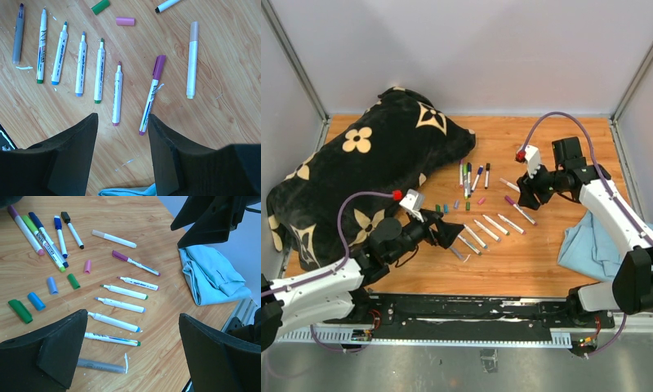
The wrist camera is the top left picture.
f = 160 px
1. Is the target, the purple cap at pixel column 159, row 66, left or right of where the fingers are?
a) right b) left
a
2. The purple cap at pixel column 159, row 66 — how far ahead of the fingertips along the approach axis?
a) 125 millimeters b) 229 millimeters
a
